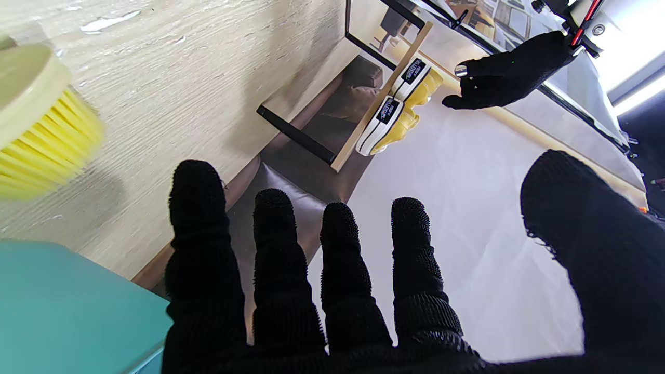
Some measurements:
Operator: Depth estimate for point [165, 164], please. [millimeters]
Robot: It's about 340 mm away.
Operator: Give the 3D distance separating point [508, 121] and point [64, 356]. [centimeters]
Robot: About 108 cm apart.
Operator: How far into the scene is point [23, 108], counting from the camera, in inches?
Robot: 5 in.
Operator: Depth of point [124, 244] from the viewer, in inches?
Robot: Roughly 14 in.
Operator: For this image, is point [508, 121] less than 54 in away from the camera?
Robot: yep
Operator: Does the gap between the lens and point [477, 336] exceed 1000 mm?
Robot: nope
